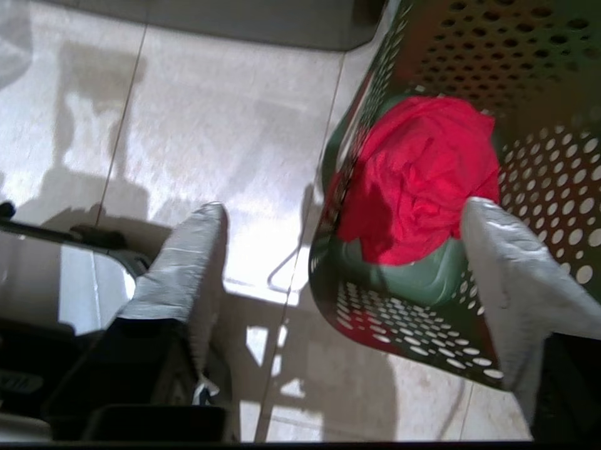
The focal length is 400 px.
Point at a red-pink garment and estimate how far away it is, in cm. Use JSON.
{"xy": [426, 164], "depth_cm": 60.7}
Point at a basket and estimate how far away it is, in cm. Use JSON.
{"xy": [568, 64], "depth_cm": 47.4}
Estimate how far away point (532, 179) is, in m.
0.595
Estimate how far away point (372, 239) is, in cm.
65.7
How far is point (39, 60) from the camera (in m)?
0.679
